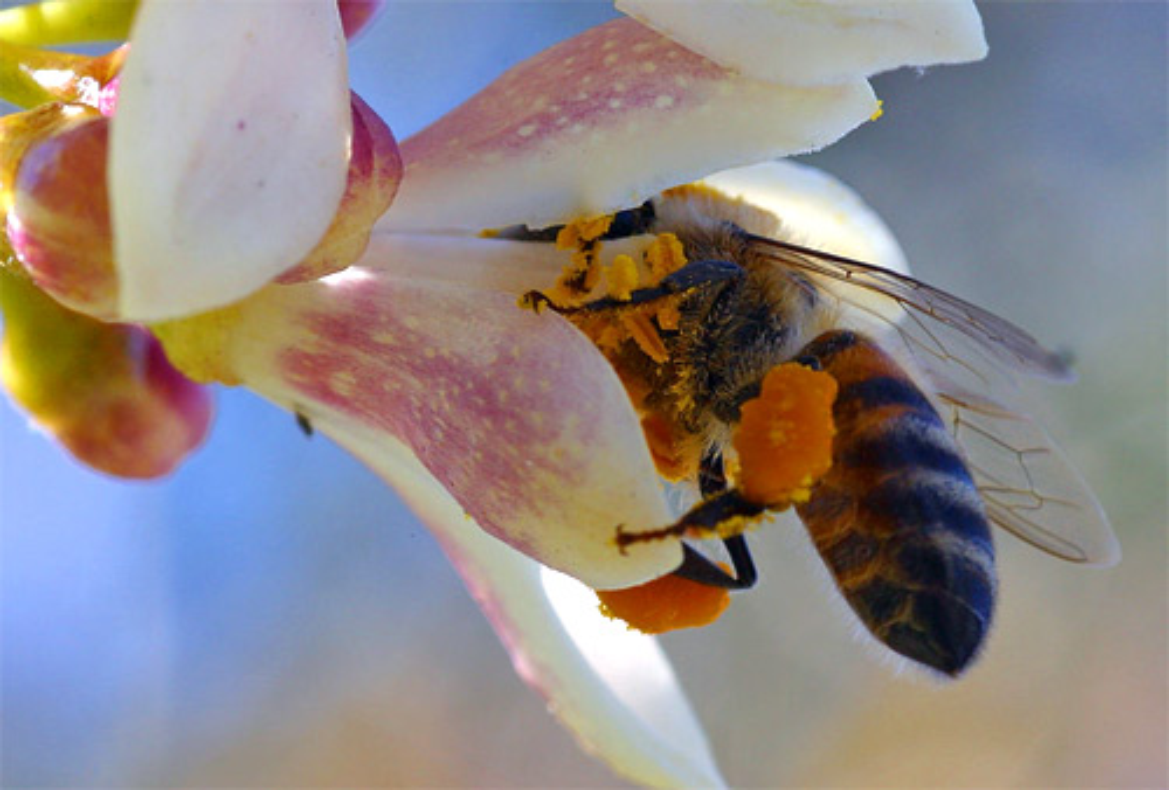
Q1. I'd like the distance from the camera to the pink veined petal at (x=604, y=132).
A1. approximately 4.8 centimeters

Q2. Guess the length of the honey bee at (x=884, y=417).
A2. approximately 1.4 centimeters

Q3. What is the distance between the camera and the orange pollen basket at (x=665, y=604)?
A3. approximately 5.0 centimeters

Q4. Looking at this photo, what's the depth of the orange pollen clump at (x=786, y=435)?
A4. approximately 4.7 centimeters

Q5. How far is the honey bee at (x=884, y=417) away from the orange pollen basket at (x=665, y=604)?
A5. approximately 0.6 centimeters

